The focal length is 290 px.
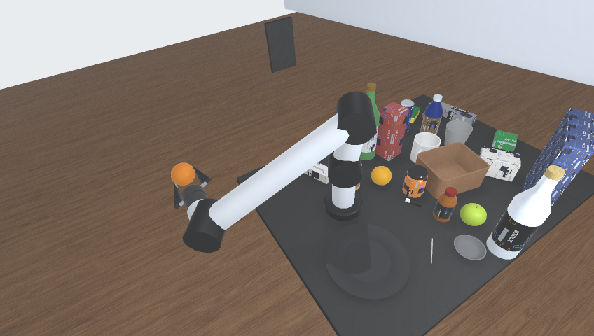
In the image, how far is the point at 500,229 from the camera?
763 mm

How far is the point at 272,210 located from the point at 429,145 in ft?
2.13

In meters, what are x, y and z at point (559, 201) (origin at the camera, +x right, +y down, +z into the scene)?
(0.832, 0.106, 0.922)

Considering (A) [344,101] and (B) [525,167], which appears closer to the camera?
(A) [344,101]

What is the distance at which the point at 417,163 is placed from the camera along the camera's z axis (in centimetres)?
101.8

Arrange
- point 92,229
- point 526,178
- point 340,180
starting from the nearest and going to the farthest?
point 340,180 < point 526,178 < point 92,229

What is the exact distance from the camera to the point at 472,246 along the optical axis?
0.83 metres

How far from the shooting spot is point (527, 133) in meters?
2.25

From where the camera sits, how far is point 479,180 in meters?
0.97

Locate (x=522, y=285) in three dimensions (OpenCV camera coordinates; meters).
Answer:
(1.103, 0.573, 1.420)

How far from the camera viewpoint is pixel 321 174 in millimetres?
1047

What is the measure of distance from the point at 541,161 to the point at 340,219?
24.67 inches

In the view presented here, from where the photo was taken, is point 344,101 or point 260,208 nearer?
point 344,101

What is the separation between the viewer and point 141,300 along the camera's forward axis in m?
1.52

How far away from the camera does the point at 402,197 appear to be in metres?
0.99

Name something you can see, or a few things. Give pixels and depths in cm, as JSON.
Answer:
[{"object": "bottle", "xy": [432, 115], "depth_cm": 110.9}, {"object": "box", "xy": [565, 150], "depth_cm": 71.0}, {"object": "cup", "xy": [458, 129], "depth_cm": 114.9}]

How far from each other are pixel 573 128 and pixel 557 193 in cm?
17.4

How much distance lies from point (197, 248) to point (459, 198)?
2.721 ft
